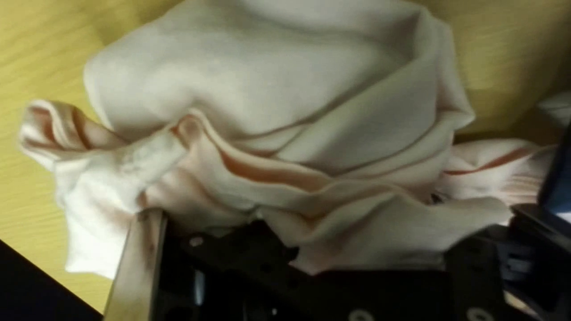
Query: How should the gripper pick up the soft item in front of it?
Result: Pinch a raised fold and lift gently.
Query: Find the distance between the crumpled pale pink cloth at (267, 80) and the camera.
Result: 4.6 in
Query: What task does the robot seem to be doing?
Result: It seems to be handling a piece of fabric, perhaps to pick it up or fold it.
Query: Say how far the crumpled pale pink cloth at (267, 80) is from the surface at (386, 161).
Result: 2.0 in
Query: For my depth test, please say which of the surface at (482, 118) and the surface at (151, 149) is the farther object.
Result: the surface at (482, 118)
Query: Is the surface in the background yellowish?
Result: Yes, it looks yellowish.
